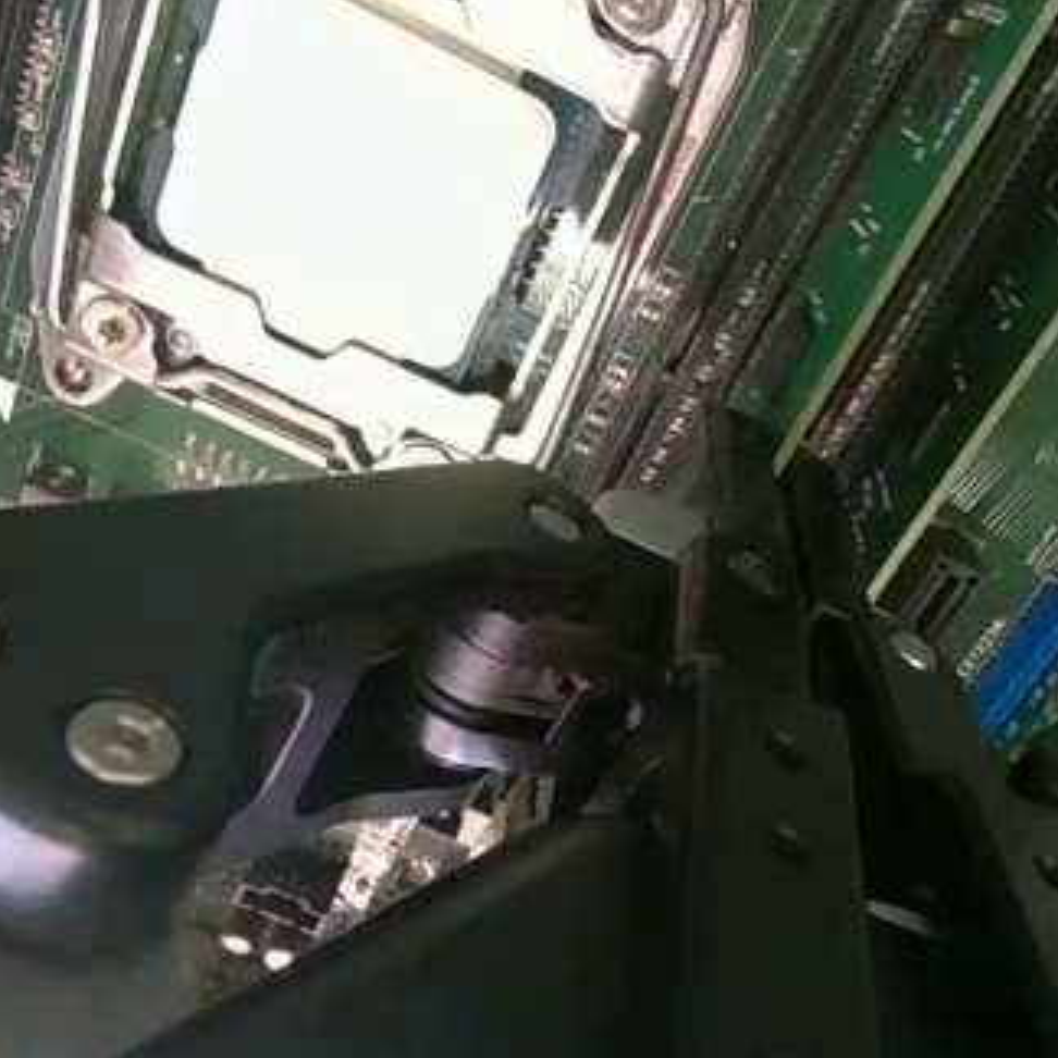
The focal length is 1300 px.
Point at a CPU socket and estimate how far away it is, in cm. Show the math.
Position in the image: (357, 158)
Edge pixels: (72, 89), (693, 175)
Apparent span = sqrt((693 - 72)**2 + (175 - 89)**2) = 627 px
Physical span ~ 7.9 cm
Depth = focal length * physical span / apparent span = 1300 * 7.9 / 627 = 16.4 cm
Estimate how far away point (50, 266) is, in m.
0.17
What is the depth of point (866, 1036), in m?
0.07
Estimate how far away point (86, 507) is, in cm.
8.9
